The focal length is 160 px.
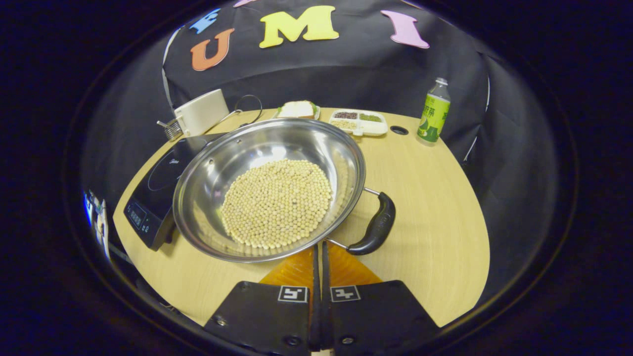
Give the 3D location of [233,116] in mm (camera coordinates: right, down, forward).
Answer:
(-384, -333, 593)

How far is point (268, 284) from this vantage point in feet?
0.246

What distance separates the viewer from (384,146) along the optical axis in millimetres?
341

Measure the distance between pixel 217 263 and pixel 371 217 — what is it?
23.3 centimetres

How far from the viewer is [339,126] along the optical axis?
38.1 cm

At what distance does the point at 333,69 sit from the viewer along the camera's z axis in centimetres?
50.5

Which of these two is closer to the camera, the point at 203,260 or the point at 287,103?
the point at 203,260

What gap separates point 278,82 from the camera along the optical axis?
1.874 feet

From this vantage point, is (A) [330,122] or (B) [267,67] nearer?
(A) [330,122]

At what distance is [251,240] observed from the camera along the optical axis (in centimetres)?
17.1

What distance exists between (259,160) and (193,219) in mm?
160

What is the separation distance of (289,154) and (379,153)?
0.192 metres

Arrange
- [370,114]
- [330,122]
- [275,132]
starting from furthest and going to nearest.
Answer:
[370,114]
[330,122]
[275,132]

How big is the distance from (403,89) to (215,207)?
2.547 feet

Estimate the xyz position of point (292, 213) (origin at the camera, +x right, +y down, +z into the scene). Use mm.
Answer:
(-32, 47, 198)

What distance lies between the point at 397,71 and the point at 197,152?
30.05 inches

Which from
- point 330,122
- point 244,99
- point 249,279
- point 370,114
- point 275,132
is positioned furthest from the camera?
point 244,99

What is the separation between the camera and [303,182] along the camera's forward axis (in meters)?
0.231

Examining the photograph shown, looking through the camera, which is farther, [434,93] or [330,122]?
[330,122]

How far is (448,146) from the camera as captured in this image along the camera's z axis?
0.587 m

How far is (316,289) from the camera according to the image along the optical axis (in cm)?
7.2

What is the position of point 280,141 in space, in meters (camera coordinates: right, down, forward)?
(-0.066, -0.080, 0.265)
